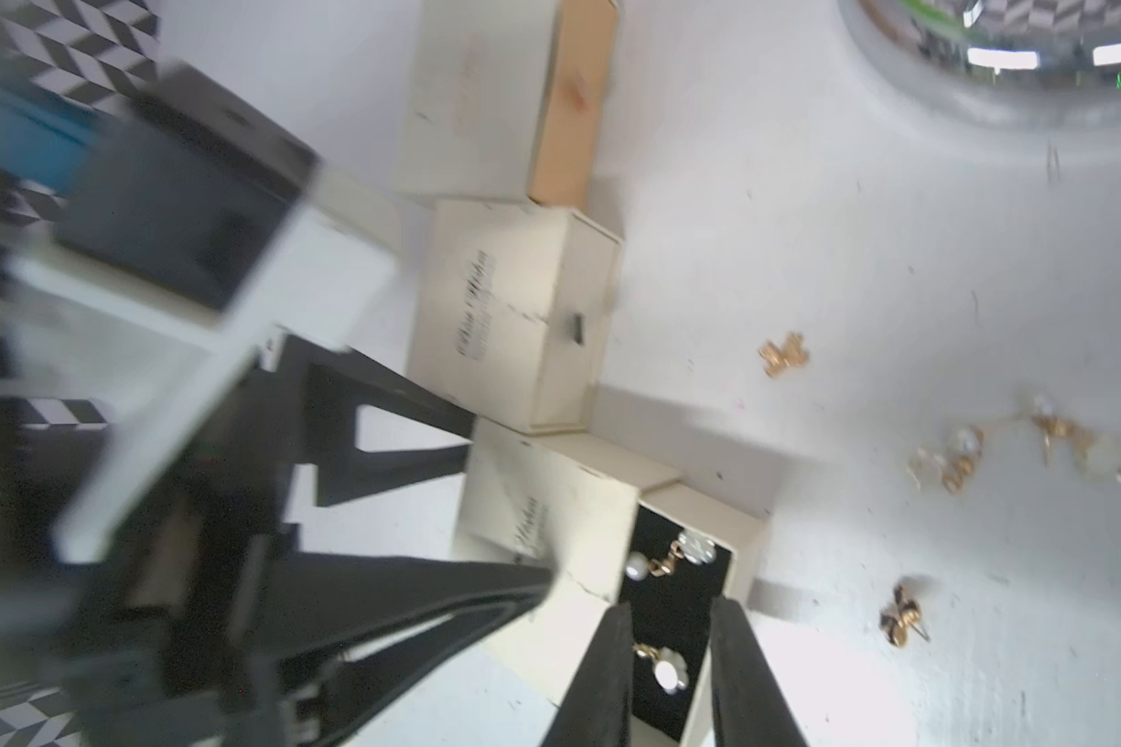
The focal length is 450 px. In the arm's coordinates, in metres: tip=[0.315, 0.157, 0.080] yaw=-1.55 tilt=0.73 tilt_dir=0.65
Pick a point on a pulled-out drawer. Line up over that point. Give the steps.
Pulled-out drawer: pixel (725, 512)
Spot straight below the gripper: (728, 547)
Gap right in the image ≈ -0.003 m
Gap up in the image ≈ 0.010 m
Image right, in the arm's axes = (cos(yaw), sin(yaw)) = (cos(-1.55), sin(-1.55)) = (0.021, -1.000)
Image up, in the arm's axes = (-sin(yaw), cos(yaw)) = (1.000, 0.021)
Move = gap right · image right + gap up · image up = -0.003 · (0.021, -1.000) + 0.010 · (1.000, 0.021) = (0.010, 0.003) m
New position = tip + move = (0.315, 0.157) + (0.010, 0.003) = (0.325, 0.160) m
Distance to move = √(0.010² + 0.003²) = 0.010 m
Lined up before the move (within 0.02 m)? 0.010 < 0.02, so yes
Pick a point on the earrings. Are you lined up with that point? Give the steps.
Earrings: pixel (690, 550)
Spot straight below the gripper: (728, 547)
Gap right in the image ≈ -0.012 m
Gap up in the image ≈ -0.002 m
Image right, in the arm's axes = (cos(yaw), sin(yaw)) = (cos(-1.55), sin(-1.55)) = (0.021, -1.000)
Image up, in the arm's axes = (-sin(yaw), cos(yaw)) = (1.000, 0.021)
Move = gap right · image right + gap up · image up = -0.012 · (0.021, -1.000) + (-0.002) · (1.000, 0.021) = (-0.002, 0.012) m
New position = tip + move = (0.315, 0.157) + (-0.002, 0.012) = (0.313, 0.169) m
Distance to move = √((-0.002)² + 0.012²) = 0.012 m
Lined up (within 0.02 m)? 0.012 < 0.02, so yes
